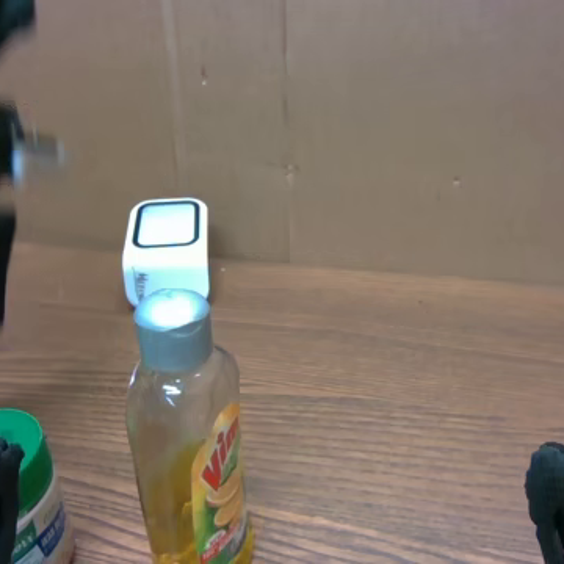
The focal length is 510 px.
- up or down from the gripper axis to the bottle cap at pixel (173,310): Down
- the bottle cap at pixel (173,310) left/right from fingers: Left by 4.6 centimetres
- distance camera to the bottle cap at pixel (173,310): 20.6 centimetres
